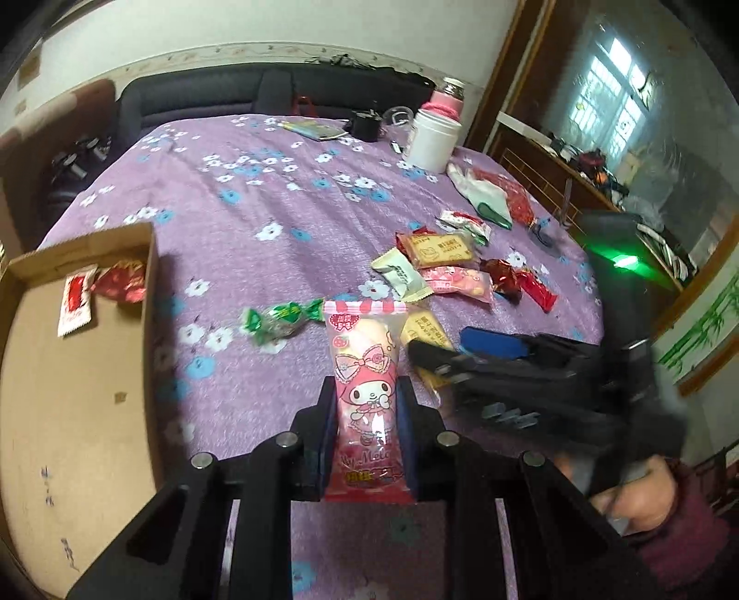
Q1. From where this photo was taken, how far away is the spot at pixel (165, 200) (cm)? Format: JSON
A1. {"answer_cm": 26.1}

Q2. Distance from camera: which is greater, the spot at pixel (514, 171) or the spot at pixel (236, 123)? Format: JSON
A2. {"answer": "spot at pixel (514, 171)"}

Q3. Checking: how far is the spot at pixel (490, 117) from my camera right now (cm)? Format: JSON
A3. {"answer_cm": 129.6}

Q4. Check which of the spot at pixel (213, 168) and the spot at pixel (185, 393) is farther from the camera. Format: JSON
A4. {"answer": "spot at pixel (213, 168)"}

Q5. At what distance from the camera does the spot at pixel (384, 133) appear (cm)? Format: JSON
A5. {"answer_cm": 55.4}

